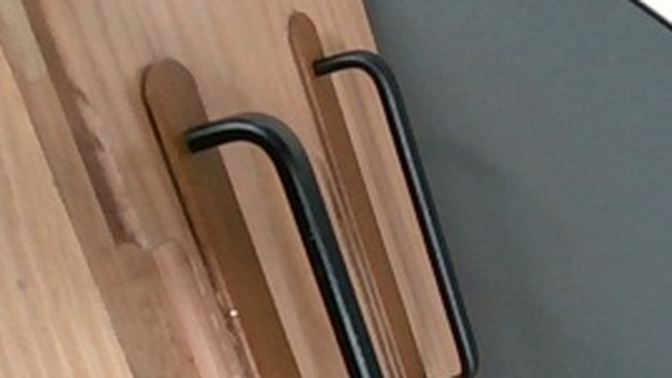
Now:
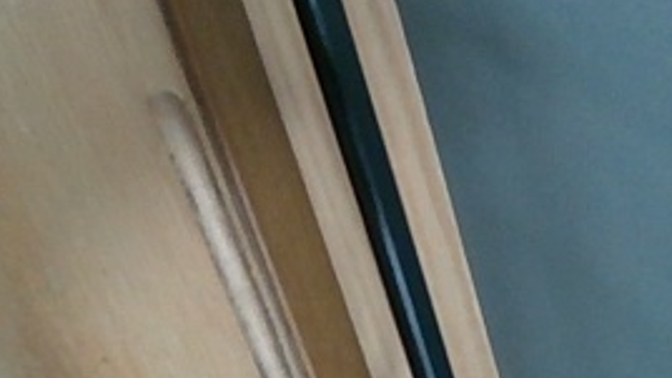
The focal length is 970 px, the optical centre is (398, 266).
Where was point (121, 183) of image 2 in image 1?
hidden
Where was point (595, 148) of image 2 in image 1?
[537, 223]
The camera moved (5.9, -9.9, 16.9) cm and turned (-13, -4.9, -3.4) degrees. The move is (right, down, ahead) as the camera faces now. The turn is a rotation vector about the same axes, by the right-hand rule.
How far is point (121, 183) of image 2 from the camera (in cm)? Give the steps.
Same point in image 1: hidden, so can't triangulate
Estimated depth ≈ 19.9 cm
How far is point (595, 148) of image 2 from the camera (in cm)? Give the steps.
Same point in image 1: (537, 223)
Lens distortion: small
Corrected for the turn = (537, 223) rotated by (13, 4.9, 3.4) degrees = (639, 5)
Shift in y = 5 − 148 = -143 px
Pixels from centre = 5 − 266 = -261 px
Depth = (focal length × move down − pixels from centre × move ahead) / shift = (970 × (-9.9) − (-261) × 16.9) / (-143) = (-9603 − (-4410.9)) / (-143) = -5192.1 / (-143) = 36.3 cm
